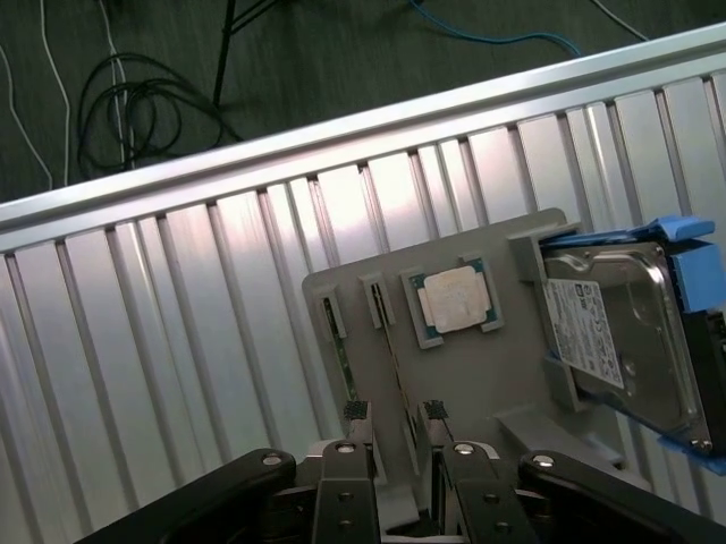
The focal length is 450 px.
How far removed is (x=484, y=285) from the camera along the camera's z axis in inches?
12.86

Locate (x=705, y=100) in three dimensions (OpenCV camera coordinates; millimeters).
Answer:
(271, -140, 349)

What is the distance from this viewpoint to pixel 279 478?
9.6 cm

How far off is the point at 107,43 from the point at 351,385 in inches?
51.48

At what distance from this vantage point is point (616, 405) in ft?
0.86

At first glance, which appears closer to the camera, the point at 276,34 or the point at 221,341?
the point at 221,341

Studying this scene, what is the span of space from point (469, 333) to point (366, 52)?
3.469 ft

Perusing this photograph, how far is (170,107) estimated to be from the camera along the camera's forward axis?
46.75 inches

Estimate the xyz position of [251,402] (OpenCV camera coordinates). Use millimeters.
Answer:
(-85, 97, 345)

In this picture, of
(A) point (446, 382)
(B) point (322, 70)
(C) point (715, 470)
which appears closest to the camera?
(C) point (715, 470)

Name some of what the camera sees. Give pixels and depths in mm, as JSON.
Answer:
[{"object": "silver processor chip", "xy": [457, 302], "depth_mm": 325}, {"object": "tray", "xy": [522, 373], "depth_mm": 340}, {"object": "hard drive", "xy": [619, 334], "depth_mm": 235}]

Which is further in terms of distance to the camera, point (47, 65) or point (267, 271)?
point (47, 65)

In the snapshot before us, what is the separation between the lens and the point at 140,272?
343 mm

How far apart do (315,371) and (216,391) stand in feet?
0.26

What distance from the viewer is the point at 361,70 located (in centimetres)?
117.7

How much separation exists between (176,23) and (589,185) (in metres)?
1.24

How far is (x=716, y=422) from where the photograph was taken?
19.5cm

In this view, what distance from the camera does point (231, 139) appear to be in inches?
46.47
